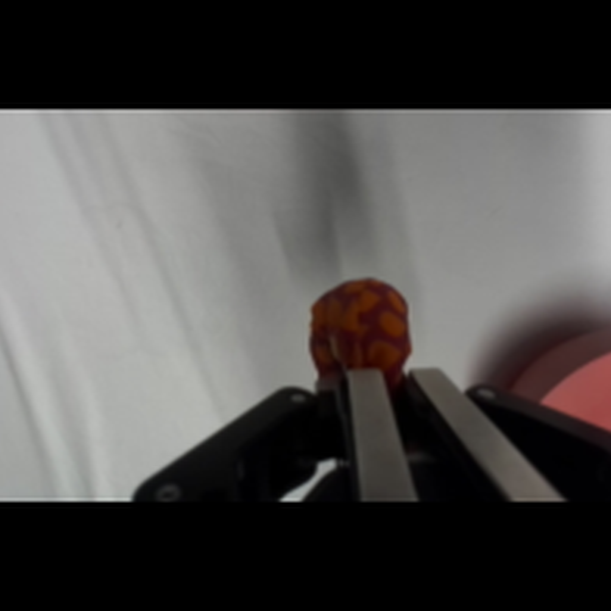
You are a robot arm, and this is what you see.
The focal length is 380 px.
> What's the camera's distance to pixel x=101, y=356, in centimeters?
30.3 cm.
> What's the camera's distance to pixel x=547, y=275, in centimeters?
27.5 cm.
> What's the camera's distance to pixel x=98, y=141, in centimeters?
25.5 cm.
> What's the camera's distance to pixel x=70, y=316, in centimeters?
29.3 cm.
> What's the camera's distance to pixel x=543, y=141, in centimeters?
25.0 cm.
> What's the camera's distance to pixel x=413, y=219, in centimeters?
26.6 cm.
